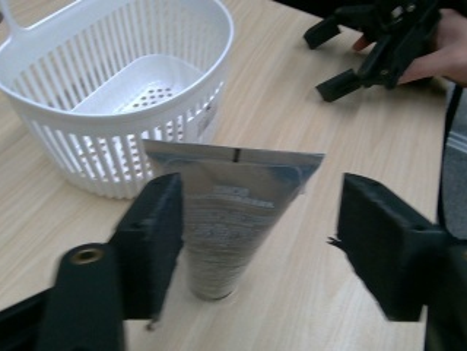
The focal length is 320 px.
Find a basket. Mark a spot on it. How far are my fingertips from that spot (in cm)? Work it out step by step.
Where the fingertips would meet: at (260, 196), depth ≈ 11.4 cm
Basket: at (107, 75), depth ≈ 27.4 cm
Forward = object depth - fingertip depth = 27.4 - 11.4 = 16.0 cm
Right of the fingertips ≈ -11.9 cm
Down from the fingertips ≈ -9.4 cm
Total distance = √(forward² + right² + down²) = √(16.0² + (-11.9)² + (-9.4)²) = 22.0 cm
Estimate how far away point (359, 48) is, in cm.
38.4
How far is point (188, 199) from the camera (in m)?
0.106
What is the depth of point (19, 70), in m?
0.197
